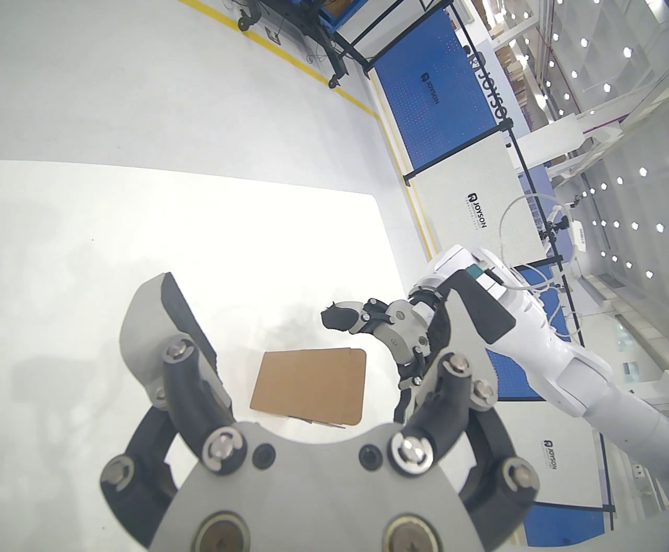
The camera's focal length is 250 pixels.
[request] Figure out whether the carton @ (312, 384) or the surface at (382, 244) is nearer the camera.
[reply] the carton @ (312, 384)
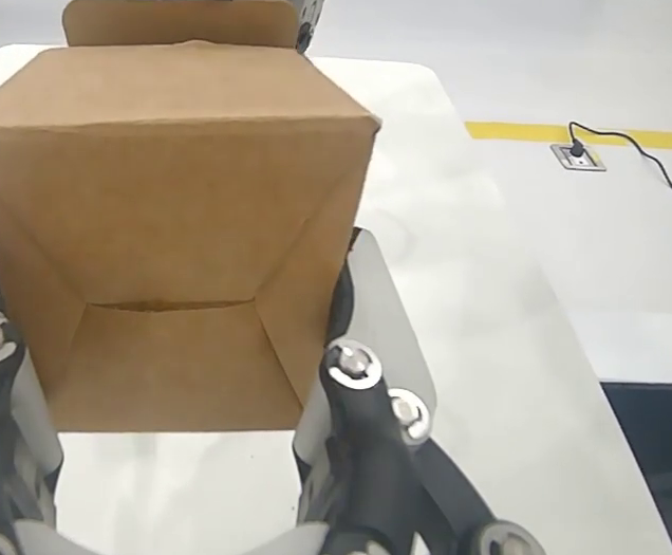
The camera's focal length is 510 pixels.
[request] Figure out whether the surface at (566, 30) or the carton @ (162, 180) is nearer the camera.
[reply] the carton @ (162, 180)
